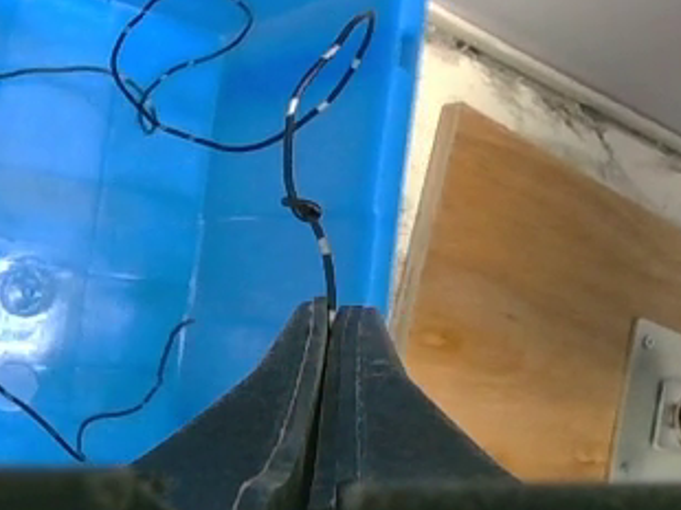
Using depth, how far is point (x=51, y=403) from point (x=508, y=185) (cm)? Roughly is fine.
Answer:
24cm
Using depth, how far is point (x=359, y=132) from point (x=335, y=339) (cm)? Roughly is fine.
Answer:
15cm
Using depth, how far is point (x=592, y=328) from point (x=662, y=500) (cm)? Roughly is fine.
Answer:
46cm
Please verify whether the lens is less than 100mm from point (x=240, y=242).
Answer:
no
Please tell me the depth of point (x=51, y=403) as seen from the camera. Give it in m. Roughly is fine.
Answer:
0.31m
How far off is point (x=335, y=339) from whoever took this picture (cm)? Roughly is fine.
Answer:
12cm
